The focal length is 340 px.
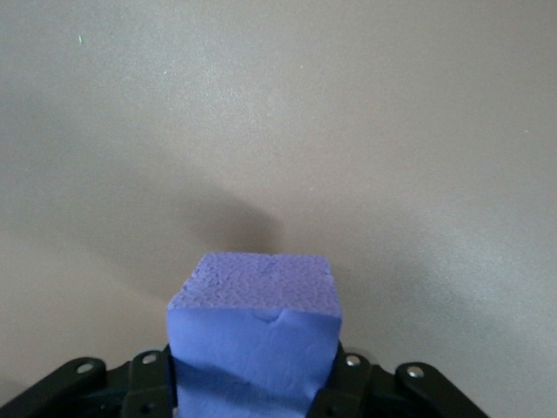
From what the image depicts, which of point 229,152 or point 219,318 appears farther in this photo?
point 229,152

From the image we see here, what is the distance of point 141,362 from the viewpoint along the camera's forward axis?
0.113m

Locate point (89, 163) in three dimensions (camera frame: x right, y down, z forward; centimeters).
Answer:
(-11.5, -3.0, 20.0)

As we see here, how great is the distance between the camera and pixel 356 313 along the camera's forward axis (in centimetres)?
21.4

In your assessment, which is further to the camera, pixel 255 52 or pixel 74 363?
pixel 255 52

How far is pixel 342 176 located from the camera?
0.201 meters

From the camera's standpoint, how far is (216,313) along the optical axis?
0.114 metres

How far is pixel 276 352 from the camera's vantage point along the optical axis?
0.376 feet

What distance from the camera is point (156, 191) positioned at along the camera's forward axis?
7.97 inches

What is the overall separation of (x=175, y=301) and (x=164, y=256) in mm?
97

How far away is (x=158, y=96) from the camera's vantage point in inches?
7.66

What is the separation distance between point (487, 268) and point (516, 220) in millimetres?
34

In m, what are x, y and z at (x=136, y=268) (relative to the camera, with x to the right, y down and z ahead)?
(-0.090, 0.035, 0.209)

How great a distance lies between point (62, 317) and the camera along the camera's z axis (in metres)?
0.214

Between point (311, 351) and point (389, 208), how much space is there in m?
0.116

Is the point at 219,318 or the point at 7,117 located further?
the point at 7,117

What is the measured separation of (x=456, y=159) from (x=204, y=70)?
0.514ft
